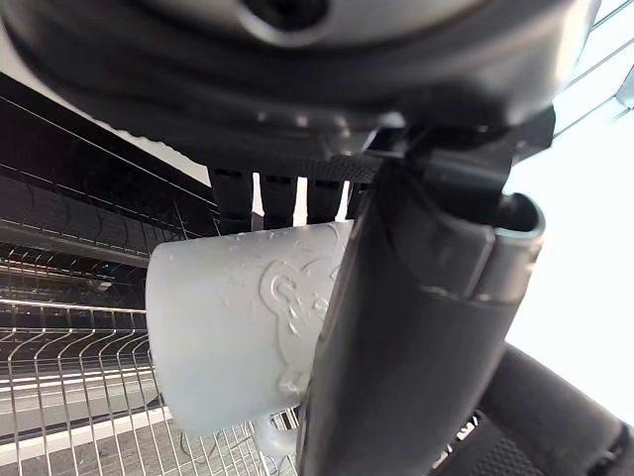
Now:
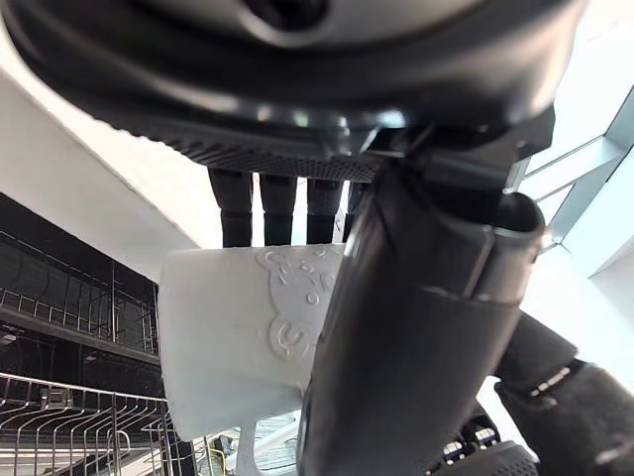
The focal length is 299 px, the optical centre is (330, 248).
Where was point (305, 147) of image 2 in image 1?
on the gripper
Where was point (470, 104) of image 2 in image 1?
on the gripper
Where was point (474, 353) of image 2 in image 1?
on the gripper
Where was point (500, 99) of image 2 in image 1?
on the gripper
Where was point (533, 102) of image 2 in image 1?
on the gripper
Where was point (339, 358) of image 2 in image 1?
on the gripper
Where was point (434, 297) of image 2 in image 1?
on the gripper
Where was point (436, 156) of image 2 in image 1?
on the gripper
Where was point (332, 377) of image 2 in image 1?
on the gripper
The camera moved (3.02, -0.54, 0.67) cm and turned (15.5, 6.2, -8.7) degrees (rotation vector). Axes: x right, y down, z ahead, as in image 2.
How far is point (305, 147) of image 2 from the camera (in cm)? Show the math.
In image 1: it moves with the camera, so can't triangulate
Depth ≈ 5.7 cm
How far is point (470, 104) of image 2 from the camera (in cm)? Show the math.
In image 1: it moves with the camera, so can't triangulate
Depth ≈ 4.9 cm
